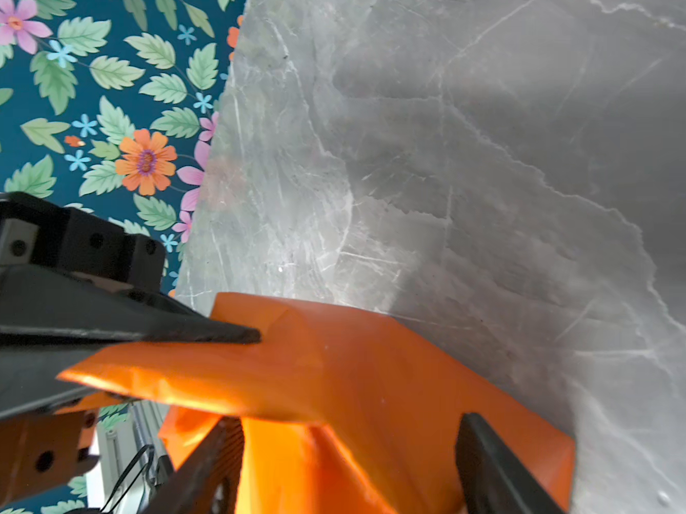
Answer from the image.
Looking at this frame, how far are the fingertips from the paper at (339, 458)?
Roughly 0.013 meters.
